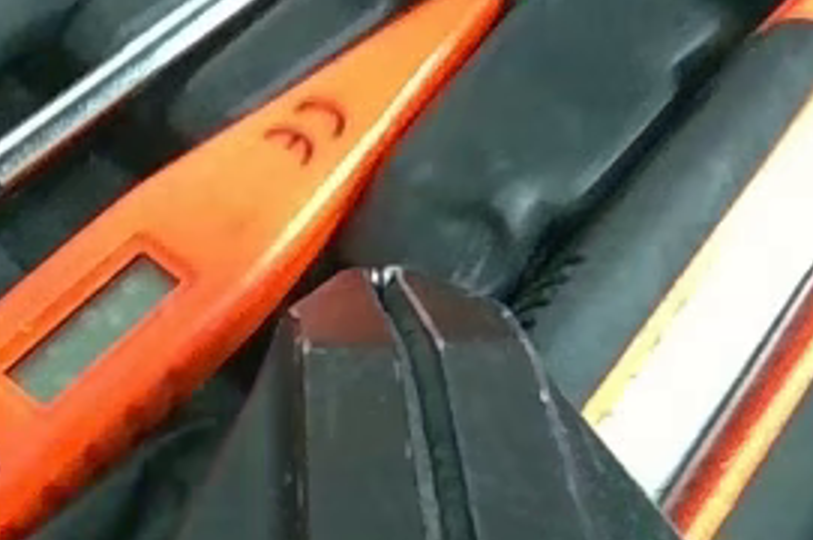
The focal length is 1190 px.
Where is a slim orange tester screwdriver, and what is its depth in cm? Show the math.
Location: (76, 394)
Endpoints: (11, 286), (142, 430)
Span in pixels = √((142 − 11)² + (430 − 286)²) = 195 px
Physical span ≈ 1.7 cm
Depth = focal length × physical span ÷ span in pixels = 1190 × 1.7 ÷ 195 = 10.4 cm
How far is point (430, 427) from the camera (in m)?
0.071
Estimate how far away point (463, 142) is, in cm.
11.6
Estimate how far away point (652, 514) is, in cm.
6.8
